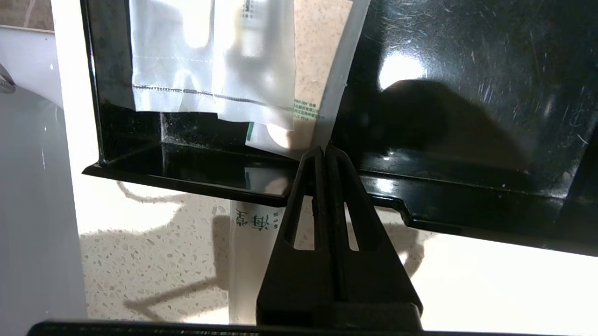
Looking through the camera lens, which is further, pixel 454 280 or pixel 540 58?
pixel 454 280

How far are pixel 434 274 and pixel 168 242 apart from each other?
170mm

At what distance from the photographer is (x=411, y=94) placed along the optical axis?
14.1 centimetres

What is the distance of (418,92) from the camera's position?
0.461 ft

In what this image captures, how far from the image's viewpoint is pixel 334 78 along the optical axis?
5.58 inches

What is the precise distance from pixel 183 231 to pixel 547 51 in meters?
0.21

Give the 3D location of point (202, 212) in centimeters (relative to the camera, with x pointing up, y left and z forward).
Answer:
(-2.6, 6.0, 19.0)

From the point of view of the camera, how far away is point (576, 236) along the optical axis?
119mm

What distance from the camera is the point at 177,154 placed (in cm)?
15.6

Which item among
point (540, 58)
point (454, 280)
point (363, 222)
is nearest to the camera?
point (363, 222)

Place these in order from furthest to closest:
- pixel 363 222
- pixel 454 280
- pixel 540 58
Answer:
pixel 454 280 → pixel 540 58 → pixel 363 222

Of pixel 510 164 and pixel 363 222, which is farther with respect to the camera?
pixel 510 164

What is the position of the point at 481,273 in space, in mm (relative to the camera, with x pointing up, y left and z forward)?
(-61, -109, 179)

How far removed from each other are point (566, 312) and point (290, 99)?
20.3cm

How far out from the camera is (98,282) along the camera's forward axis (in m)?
0.22

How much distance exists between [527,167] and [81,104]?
0.23 meters

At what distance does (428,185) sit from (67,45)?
197mm

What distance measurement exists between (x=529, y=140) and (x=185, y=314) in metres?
0.23

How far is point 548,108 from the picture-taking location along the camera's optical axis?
13.4 centimetres

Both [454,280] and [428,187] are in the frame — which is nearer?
[428,187]

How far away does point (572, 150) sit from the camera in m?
0.14

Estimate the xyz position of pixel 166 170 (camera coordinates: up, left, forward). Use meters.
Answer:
(0.000, 0.061, 0.140)

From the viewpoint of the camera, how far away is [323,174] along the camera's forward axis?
113 mm
